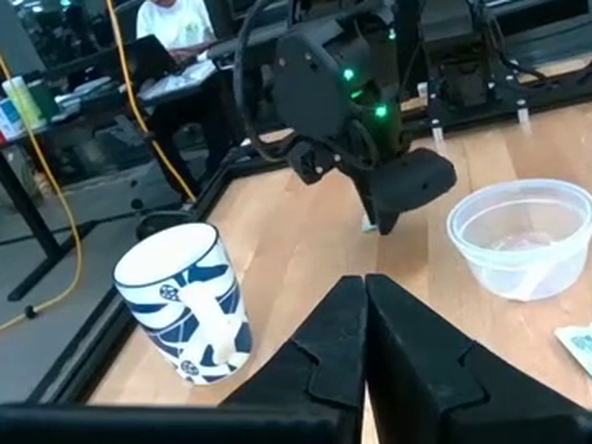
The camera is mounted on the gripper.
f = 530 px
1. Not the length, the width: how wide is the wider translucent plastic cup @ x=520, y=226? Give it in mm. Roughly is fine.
90
